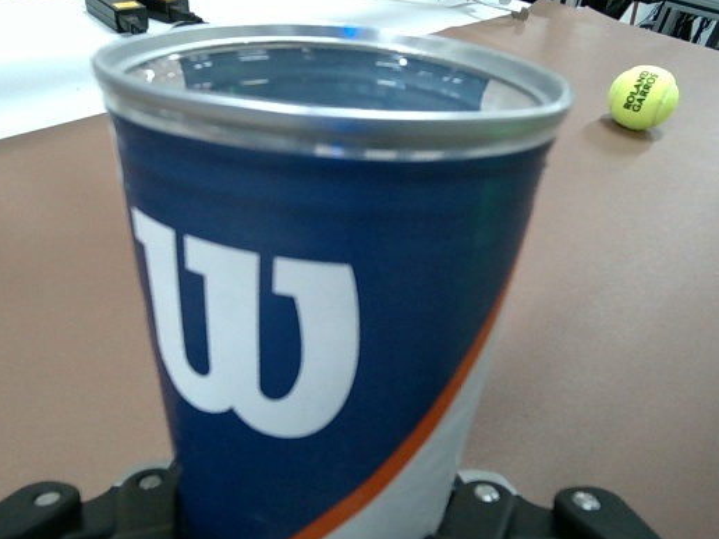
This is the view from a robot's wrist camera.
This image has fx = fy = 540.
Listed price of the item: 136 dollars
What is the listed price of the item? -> 136 dollars
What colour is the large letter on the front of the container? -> White
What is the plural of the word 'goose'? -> Geese
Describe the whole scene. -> A dark blue container with a white W and an orange stripe fills the middle of the view, with black gripper parts on either side of its lower end. Behind it, a yellow tennis ball rests on a brown surface. A white surface with some black items is at the upper left.
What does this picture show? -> A close view of a blue tennis ball can at a robot gripper, with a tennis ball on the brown surface behind it.
Could you check if point 323,48 is closer to the camera than 240mm? -> Yes
